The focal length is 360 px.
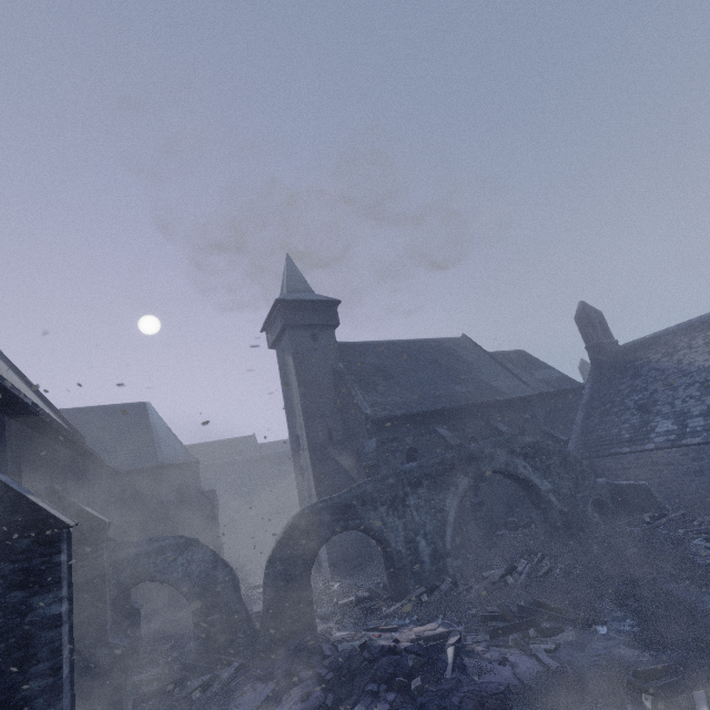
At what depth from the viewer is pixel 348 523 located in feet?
40.8

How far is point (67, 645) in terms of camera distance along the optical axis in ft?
16.8

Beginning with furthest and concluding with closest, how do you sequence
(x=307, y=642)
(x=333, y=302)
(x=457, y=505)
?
1. (x=333, y=302)
2. (x=457, y=505)
3. (x=307, y=642)

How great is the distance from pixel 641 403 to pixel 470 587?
50.7 feet

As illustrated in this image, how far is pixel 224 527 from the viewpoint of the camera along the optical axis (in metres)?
33.5

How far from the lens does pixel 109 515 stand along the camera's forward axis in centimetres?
1853

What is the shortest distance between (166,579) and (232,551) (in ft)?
83.1

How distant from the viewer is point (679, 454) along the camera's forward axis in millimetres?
16922

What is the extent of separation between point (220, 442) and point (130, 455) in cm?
3412

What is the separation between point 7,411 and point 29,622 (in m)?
3.47

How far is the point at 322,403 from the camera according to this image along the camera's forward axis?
67.1 ft

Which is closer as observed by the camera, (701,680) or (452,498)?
(701,680)

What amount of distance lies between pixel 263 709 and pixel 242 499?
100 ft

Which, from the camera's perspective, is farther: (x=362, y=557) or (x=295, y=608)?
(x=362, y=557)

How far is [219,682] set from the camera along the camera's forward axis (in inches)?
376

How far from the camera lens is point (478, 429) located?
2131 centimetres

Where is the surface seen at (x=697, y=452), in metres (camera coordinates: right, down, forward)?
(15.76, 4.47, 16.34)

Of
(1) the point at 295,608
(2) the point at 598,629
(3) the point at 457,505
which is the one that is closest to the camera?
(2) the point at 598,629

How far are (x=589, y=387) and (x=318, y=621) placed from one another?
21.8m

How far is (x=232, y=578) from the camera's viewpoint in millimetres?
11703

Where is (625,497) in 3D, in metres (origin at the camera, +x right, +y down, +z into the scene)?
(12.78, 6.74, 16.80)

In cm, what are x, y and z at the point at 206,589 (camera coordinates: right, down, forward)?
(-473, 749, 1133)

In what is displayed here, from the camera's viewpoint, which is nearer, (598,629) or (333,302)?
(598,629)
